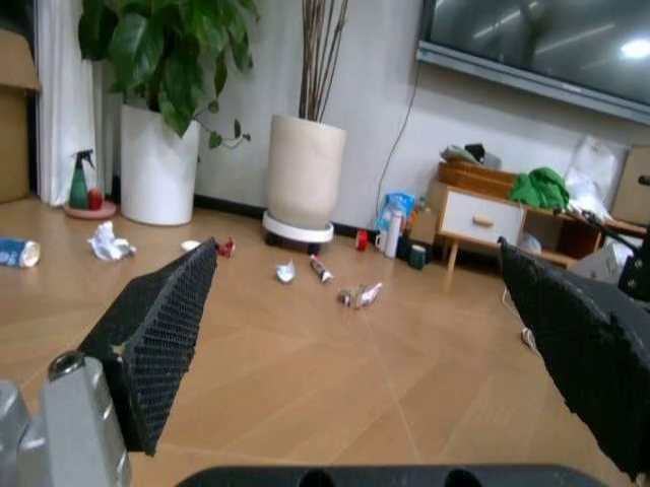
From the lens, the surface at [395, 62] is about 201.1 centimeters away.
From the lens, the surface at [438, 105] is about 207.4 centimeters away.
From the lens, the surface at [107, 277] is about 105.6 centimeters away.
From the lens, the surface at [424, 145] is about 211.1 centimeters away.
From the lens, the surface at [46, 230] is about 126.6 centimeters away.
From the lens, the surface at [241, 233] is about 176.4 centimeters away.
